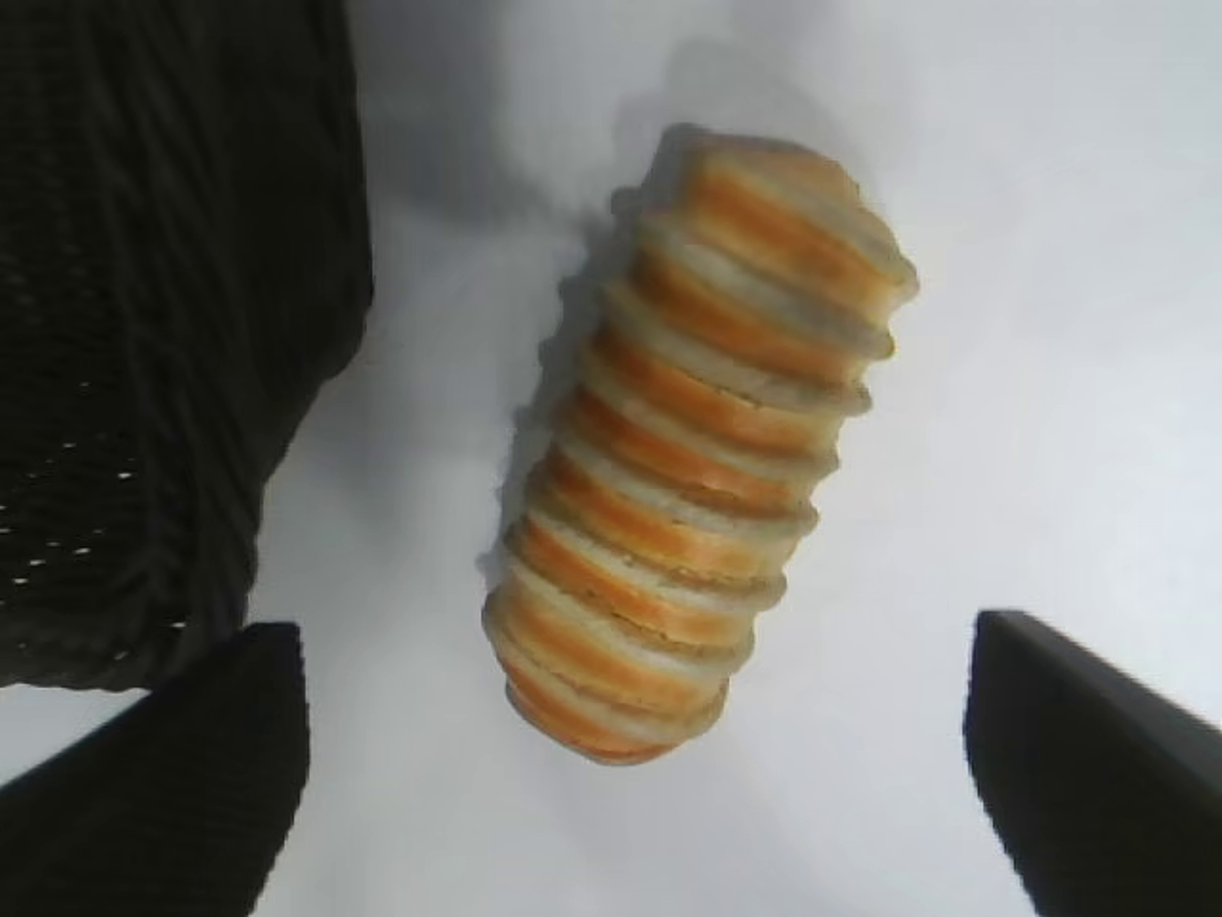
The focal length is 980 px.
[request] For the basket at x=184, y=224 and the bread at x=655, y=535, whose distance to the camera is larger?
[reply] bread
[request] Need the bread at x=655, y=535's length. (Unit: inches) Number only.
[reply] 6.1
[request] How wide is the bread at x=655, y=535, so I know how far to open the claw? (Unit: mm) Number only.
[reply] 63
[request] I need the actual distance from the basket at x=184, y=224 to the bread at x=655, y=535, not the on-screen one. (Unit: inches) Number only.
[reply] 4.7
